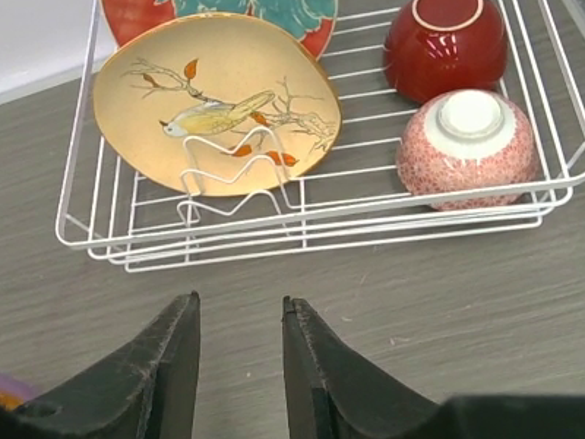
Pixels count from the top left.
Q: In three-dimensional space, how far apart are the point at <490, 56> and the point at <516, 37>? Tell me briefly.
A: The distance is about 9.2 centimeters.
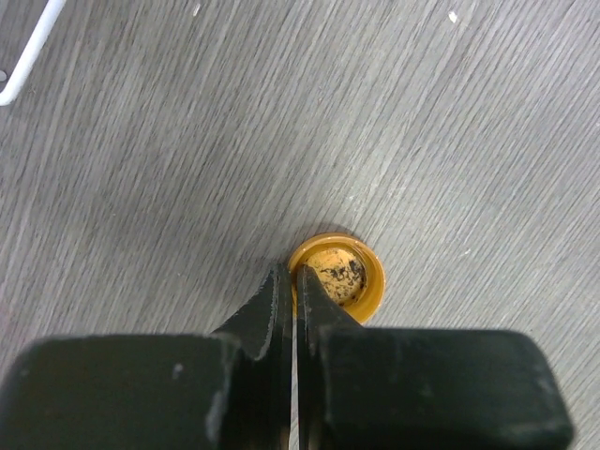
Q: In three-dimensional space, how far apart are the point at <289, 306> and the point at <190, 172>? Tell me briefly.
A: The distance is about 7.0 centimeters.
